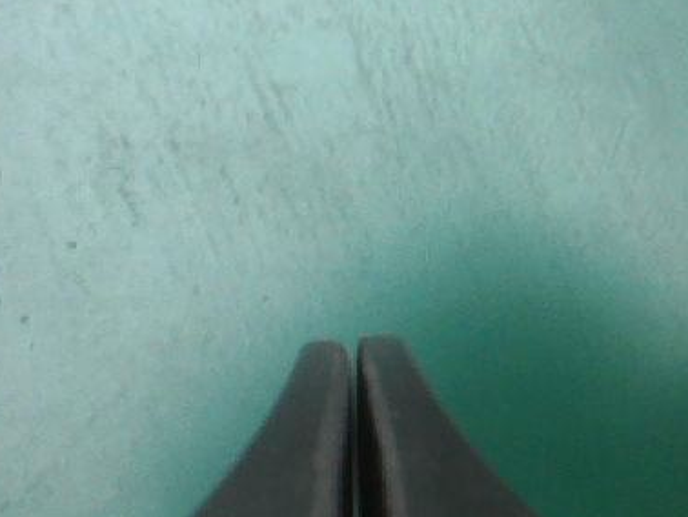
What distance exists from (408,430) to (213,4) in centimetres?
30.9

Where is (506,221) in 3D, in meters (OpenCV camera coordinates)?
(0.070, -0.016, 0.388)

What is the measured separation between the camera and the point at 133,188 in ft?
1.08

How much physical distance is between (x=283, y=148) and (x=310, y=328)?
0.243 feet

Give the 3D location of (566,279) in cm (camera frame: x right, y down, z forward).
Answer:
(9.6, 0.9, 39.0)

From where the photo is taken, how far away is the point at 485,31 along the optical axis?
42.2 centimetres

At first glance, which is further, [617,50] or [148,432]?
[617,50]

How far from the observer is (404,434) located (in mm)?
93

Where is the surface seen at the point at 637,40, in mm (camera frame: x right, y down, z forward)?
(153, -113, 461)

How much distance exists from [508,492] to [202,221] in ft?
0.86

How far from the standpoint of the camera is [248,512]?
80mm

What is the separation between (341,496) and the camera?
0.297ft

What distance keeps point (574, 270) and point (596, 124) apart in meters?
0.08

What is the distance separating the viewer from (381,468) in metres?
0.09

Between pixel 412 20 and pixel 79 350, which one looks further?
pixel 412 20

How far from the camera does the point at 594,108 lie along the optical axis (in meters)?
0.43

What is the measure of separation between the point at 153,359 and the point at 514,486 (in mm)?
142

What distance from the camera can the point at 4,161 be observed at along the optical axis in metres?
0.31

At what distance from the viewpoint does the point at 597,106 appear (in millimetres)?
433

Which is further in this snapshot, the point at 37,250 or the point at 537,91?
the point at 537,91

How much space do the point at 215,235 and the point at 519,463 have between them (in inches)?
5.63
